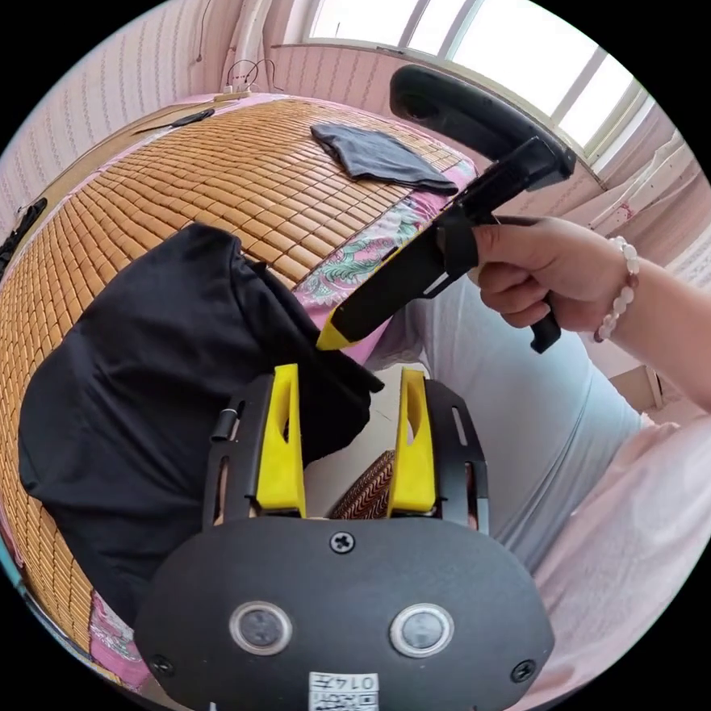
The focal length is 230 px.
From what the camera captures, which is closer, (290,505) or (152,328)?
(290,505)

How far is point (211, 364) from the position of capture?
0.616 ft

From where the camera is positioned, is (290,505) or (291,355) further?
(291,355)

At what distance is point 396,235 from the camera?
0.366m

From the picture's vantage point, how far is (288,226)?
309mm

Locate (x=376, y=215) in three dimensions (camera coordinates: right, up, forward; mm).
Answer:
(39, 252, 367)

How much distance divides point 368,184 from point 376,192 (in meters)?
0.031

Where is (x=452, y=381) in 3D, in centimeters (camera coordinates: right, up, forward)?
(12.2, -3.2, 27.0)

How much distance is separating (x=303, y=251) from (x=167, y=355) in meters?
0.219

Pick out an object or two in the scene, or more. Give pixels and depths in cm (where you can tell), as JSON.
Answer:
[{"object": "dark grey garment", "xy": [381, 155]}, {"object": "black long sleeve", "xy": [163, 389], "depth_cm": 16.9}, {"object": "bamboo mat", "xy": [203, 179]}]

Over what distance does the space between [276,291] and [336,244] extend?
14.8cm

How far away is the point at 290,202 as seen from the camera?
332mm

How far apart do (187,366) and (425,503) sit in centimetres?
21.8

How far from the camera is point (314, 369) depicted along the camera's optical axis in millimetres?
218

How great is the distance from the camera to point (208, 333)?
7.47 inches

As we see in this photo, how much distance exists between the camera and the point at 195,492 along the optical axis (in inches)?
6.66

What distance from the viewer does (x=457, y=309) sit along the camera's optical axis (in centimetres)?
28.7

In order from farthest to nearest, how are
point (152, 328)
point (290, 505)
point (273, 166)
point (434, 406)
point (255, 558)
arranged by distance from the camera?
point (273, 166) > point (152, 328) > point (434, 406) > point (290, 505) > point (255, 558)
